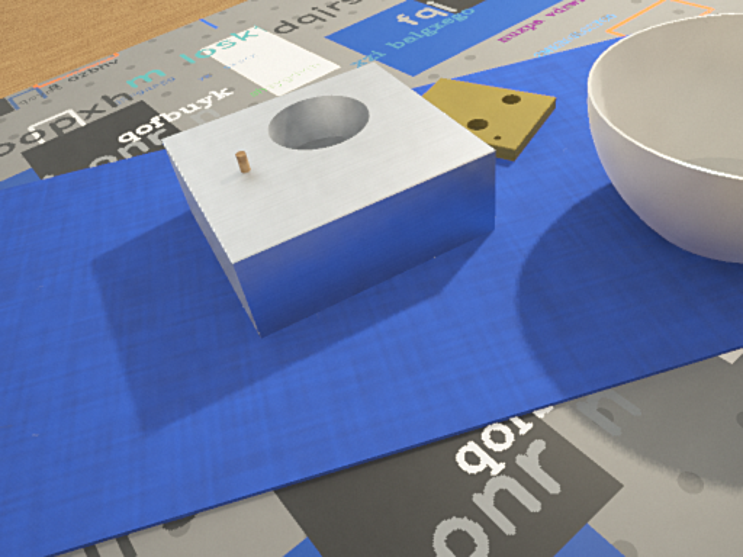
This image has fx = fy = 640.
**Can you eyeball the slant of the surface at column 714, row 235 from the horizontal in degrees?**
Approximately 62 degrees

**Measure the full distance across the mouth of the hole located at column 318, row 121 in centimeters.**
Approximately 5.3 centimetres

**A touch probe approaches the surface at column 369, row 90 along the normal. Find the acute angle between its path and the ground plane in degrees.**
Approximately 90 degrees

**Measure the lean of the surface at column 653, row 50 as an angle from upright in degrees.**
Approximately 10 degrees

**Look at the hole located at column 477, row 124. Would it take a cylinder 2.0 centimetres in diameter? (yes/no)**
No

